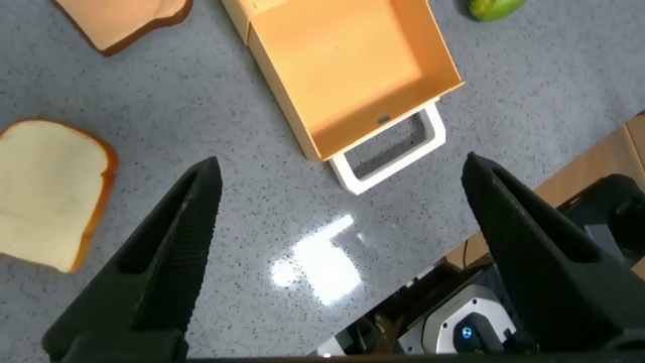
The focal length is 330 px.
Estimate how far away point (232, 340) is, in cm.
37.0
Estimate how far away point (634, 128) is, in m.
1.408
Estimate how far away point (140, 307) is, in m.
0.066
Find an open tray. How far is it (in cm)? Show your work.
Position in the image: (352, 70)
Opposite edges: (278, 104), (435, 19)
Apparent size = √((435 - 278)² + (104 - 19)²) = 179 px
Actual size ≈ 20.3 cm
Distance from the camera = focal length × actual size / apparent size = 330 × 20.3 / 179 = 37.4 cm
